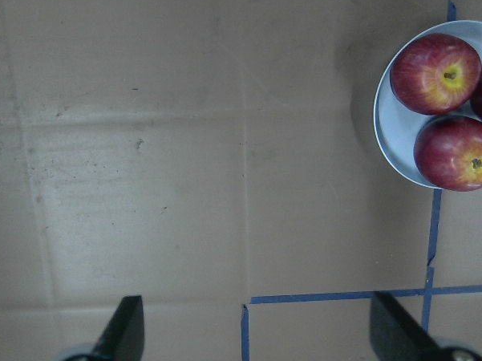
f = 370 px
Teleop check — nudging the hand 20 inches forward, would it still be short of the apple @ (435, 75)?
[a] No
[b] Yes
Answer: [a]
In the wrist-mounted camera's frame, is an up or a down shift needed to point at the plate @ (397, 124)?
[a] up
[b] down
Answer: [a]
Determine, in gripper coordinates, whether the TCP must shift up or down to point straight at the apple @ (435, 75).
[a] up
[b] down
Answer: [a]
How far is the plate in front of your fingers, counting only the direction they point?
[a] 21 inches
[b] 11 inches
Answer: [b]
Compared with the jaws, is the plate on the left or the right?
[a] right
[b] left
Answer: [a]
